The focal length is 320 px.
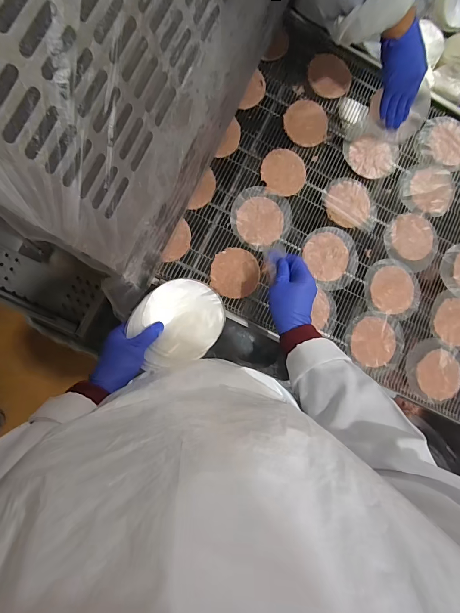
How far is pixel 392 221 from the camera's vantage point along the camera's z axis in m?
0.645

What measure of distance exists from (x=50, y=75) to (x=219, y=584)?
13.48 inches

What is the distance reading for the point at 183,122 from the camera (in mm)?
385

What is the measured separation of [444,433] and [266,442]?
1.058 meters

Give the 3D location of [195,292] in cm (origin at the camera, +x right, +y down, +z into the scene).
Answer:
(-5.5, -2.3, 50.9)

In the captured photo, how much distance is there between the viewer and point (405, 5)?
1.500 ft

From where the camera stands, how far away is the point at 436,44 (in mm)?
998

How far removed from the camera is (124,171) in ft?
1.112

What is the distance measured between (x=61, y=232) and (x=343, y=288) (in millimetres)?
499

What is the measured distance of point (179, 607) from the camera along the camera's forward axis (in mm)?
83

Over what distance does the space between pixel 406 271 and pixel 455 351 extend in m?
0.182

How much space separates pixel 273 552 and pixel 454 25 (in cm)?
89.6

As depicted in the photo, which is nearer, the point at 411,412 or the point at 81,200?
the point at 81,200

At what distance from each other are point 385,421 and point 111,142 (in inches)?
16.91

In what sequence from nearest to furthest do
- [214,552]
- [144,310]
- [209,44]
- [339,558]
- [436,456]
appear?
1. [214,552]
2. [339,558]
3. [209,44]
4. [144,310]
5. [436,456]

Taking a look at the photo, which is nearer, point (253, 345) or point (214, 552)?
point (214, 552)

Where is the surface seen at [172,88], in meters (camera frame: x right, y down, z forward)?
(-0.065, -0.248, 0.358)

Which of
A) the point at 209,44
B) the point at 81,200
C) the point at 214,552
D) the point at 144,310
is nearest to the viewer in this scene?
the point at 214,552

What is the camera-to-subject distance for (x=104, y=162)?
31.6 cm

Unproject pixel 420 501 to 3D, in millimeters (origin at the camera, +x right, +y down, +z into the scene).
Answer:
(163, 166, 270)

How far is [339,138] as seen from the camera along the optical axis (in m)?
0.643

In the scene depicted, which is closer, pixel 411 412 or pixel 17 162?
pixel 17 162

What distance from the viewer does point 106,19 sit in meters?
0.275
